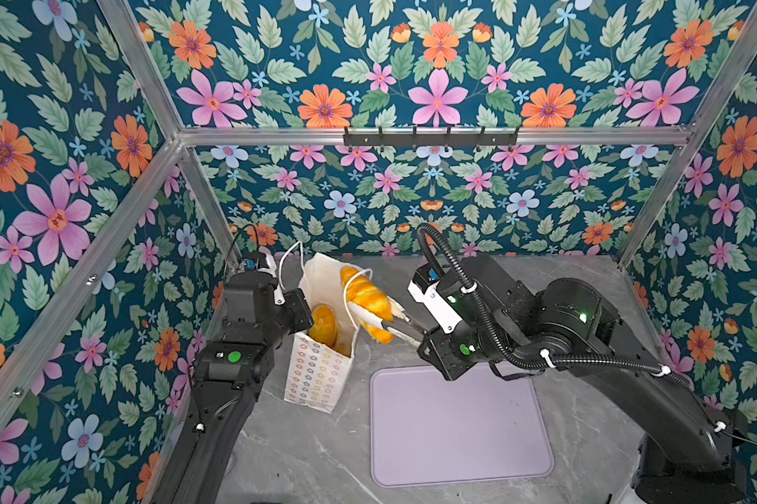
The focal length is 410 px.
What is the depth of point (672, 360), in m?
1.068
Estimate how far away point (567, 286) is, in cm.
41.0
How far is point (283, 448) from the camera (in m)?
0.885
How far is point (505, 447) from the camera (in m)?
0.874
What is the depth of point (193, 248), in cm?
107.7
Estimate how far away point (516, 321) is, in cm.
41.9
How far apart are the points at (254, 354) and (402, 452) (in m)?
0.470
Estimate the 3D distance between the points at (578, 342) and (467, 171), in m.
0.763
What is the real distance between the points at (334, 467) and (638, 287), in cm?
98.2
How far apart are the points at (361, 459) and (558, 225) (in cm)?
82.8
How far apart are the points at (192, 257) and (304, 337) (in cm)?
55.0
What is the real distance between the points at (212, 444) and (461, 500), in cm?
54.5
